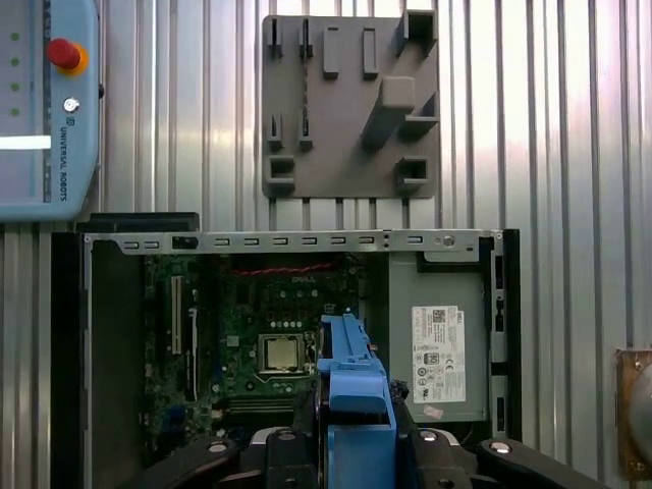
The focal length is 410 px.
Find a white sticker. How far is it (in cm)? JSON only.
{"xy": [438, 325], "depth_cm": 32.4}
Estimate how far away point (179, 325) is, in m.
0.44
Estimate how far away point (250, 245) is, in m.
0.30
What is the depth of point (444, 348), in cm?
32.4
